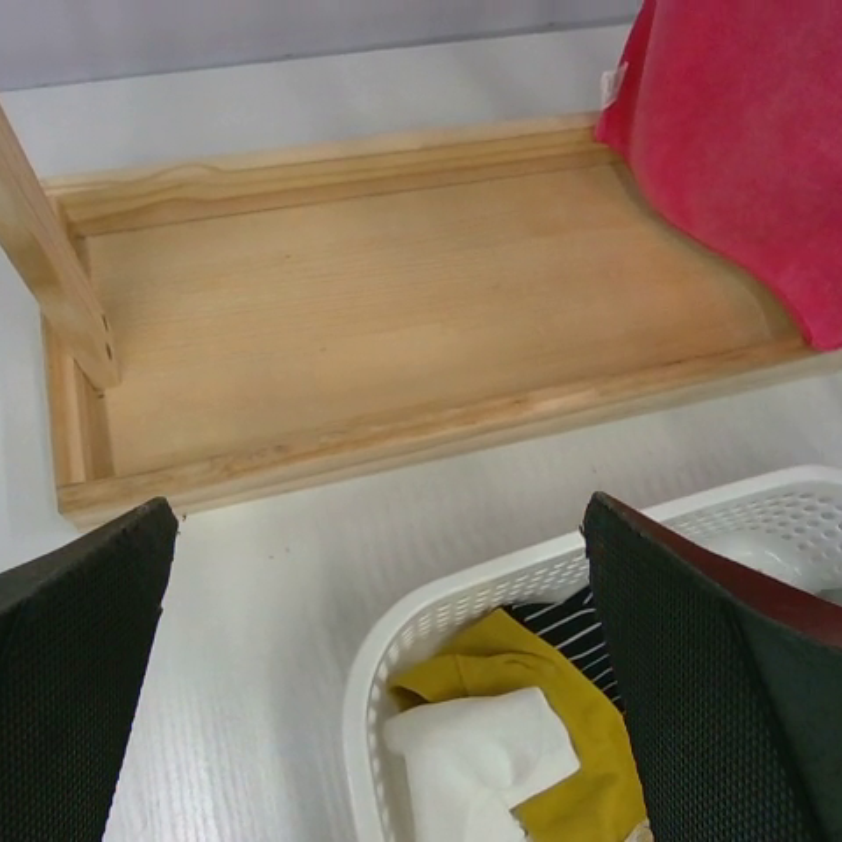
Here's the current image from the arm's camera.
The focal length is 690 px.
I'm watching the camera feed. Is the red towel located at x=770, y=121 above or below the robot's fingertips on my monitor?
above

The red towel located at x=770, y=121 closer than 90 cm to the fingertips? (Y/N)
Y

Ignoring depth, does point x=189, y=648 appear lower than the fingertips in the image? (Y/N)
Y

